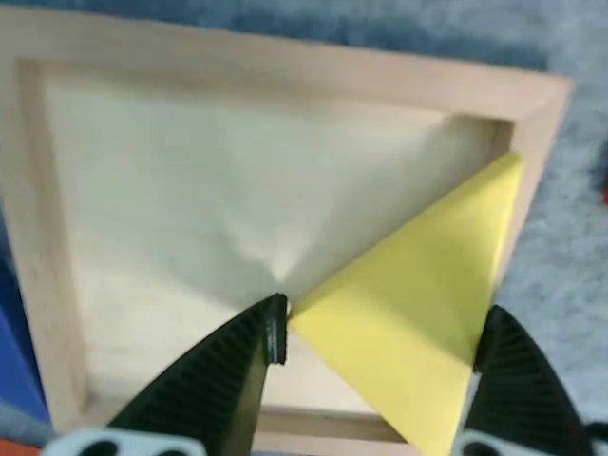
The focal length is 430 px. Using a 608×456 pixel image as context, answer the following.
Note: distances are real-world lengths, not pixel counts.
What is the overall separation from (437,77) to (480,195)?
1.06 inches

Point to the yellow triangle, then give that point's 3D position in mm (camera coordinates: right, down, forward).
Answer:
[417, 304], at (25, 18, 104)

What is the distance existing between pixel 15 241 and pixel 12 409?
7.6 centimetres

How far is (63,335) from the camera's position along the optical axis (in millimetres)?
117

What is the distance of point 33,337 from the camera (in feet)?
0.381

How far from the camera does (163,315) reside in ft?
0.394

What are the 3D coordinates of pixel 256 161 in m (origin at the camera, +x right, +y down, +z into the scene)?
(-0.014, -0.015, 0.100)

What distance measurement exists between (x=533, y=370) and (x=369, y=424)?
6.1 centimetres

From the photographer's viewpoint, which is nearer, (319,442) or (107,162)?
(107,162)

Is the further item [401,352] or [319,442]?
[319,442]

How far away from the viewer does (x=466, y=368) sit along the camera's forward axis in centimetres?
11.2

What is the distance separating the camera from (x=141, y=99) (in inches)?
3.70

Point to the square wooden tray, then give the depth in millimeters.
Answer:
(285, 56), 83 millimeters

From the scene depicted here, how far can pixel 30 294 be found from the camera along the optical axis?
110 millimetres

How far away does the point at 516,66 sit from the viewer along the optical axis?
9.2 cm

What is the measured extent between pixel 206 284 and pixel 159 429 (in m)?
0.045

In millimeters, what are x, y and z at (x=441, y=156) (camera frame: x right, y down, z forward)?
(29, -16, 98)

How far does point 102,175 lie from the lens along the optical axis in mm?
101

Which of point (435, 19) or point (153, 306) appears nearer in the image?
point (435, 19)
